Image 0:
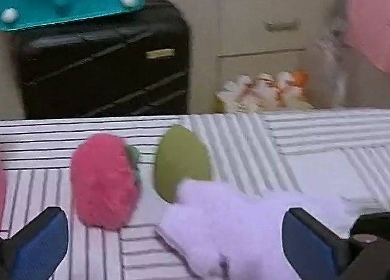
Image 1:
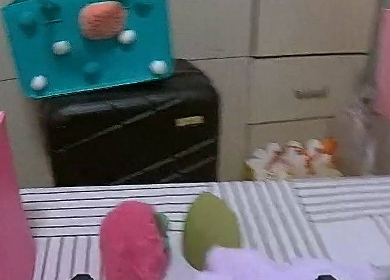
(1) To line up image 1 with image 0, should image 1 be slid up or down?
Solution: Up
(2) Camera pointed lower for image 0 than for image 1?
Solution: Yes
